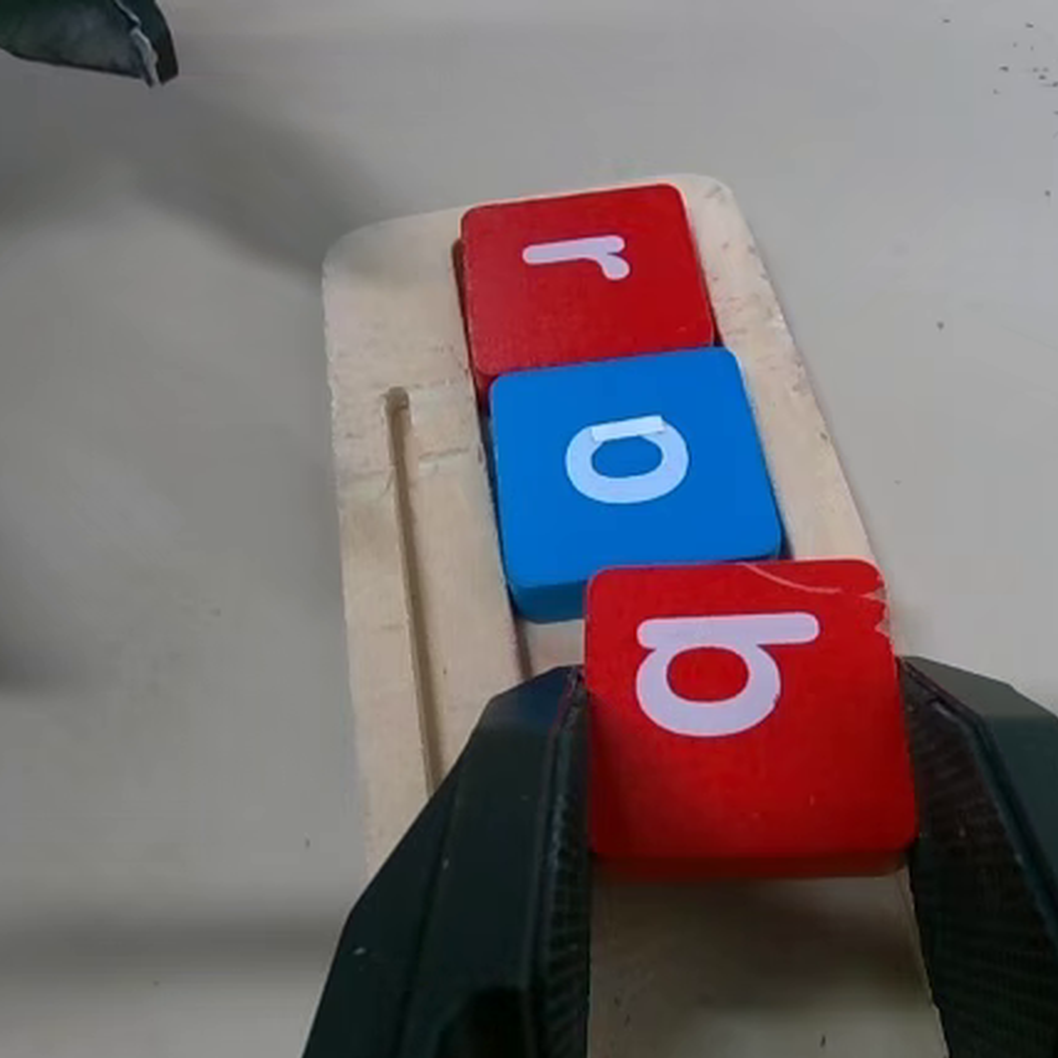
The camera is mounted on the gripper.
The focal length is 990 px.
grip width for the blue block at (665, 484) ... 30 millimeters.
